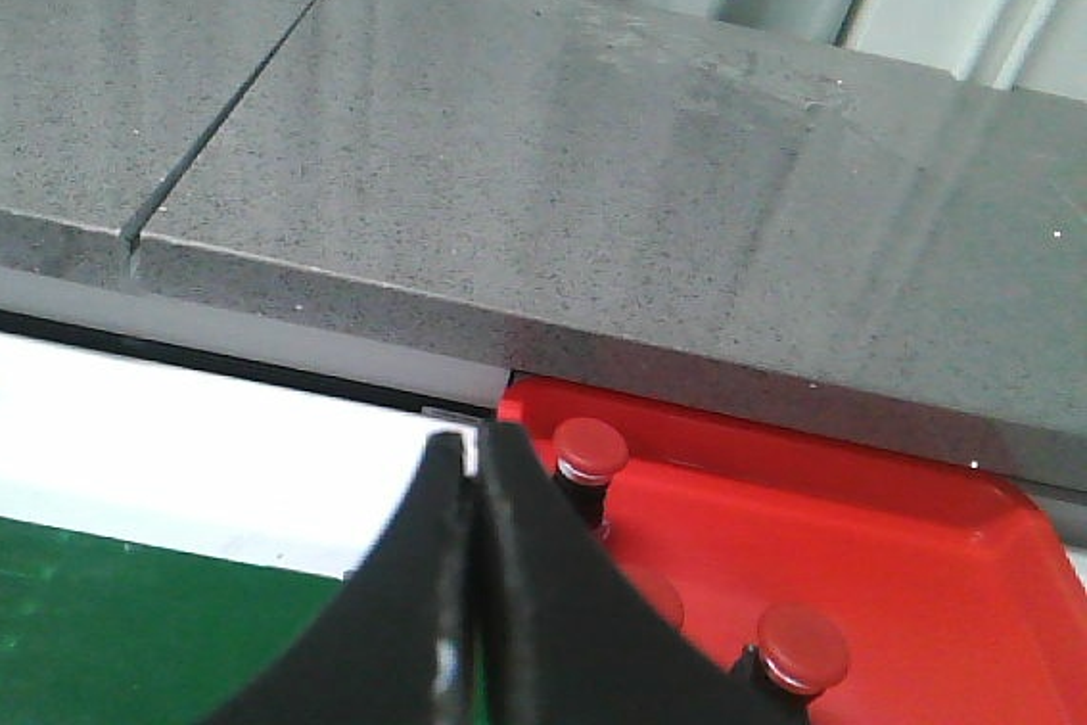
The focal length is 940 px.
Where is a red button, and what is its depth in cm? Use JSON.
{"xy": [804, 649], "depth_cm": 39.3}
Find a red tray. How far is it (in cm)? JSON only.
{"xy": [944, 576], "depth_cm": 54.8}
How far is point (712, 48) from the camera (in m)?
0.997
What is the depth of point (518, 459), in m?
0.103
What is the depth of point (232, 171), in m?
0.590
